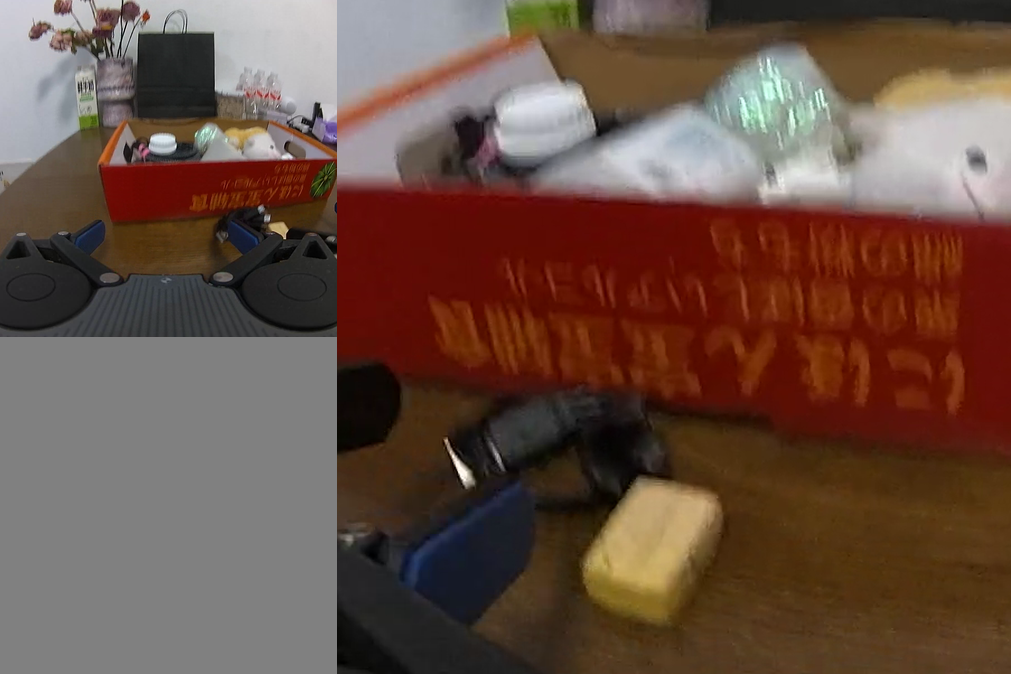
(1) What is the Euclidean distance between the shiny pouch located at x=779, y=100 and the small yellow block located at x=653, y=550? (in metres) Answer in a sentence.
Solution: A string stretched from the shiny pouch located at x=779, y=100 to the small yellow block located at x=653, y=550 would measure 0.202 m.
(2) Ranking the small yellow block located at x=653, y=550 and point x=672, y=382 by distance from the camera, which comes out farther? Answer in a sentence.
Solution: As for the small yellow block located at x=653, y=550 and point x=672, y=382, the farther away is point x=672, y=382.
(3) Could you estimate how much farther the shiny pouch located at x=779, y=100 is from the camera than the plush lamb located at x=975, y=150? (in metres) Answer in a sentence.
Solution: Relative to the plush lamb located at x=975, y=150, the shiny pouch located at x=779, y=100 is further back by 0.063 m.
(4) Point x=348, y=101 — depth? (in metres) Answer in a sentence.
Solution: From where the picture was taken, point x=348, y=101 is about 1.064 m away.
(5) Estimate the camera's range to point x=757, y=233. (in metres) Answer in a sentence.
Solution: Relative to the camera, point x=757, y=233 sits at a depth of 0.195 m.
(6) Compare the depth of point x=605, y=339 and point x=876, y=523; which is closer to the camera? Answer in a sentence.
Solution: The nearer to the camera, of point x=605, y=339 and point x=876, y=523, is point x=876, y=523.
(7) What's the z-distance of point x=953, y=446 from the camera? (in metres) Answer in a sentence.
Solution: From where the picture was taken, point x=953, y=446 is about 0.210 m away.
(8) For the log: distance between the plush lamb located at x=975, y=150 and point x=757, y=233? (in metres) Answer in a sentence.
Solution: Taking depth into account, the plush lamb located at x=975, y=150 and point x=757, y=233 are 0.108 m apart.
